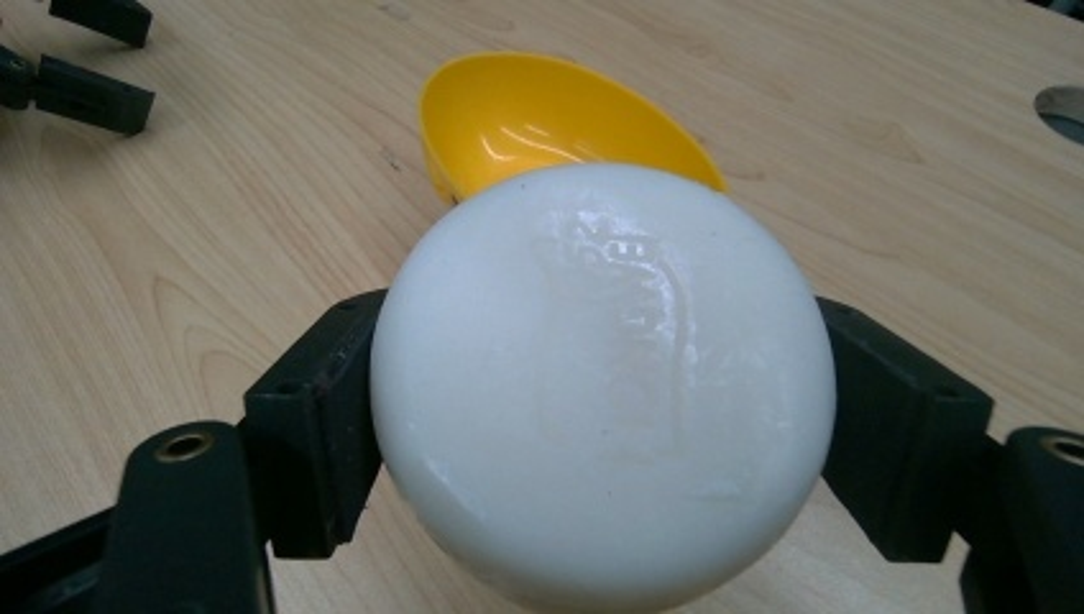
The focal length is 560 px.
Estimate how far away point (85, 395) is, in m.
0.195
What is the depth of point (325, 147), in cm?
26.3
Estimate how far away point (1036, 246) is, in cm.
23.0
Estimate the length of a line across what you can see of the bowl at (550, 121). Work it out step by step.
True span ≈ 8.6 cm
Edge pixels: (421, 128), (671, 119)
Span in the image = √((671 − 421)² + (128 − 119)²) = 250 px
